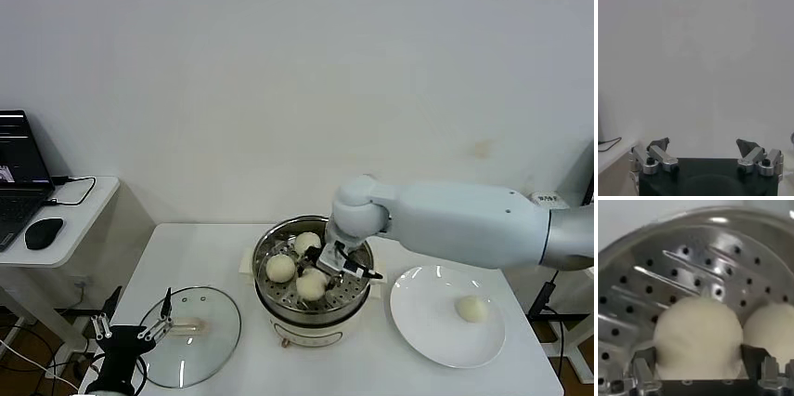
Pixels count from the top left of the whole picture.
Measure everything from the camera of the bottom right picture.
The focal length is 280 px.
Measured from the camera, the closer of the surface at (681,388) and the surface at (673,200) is the surface at (681,388).
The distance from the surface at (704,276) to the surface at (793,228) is 9.2 centimeters.
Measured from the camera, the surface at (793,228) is 22.3 centimeters away.
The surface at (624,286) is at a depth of 24.8 centimeters.
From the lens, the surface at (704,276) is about 27.4 centimeters away.
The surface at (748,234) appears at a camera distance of 27.7 centimeters.
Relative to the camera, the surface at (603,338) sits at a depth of 24.7 centimeters.
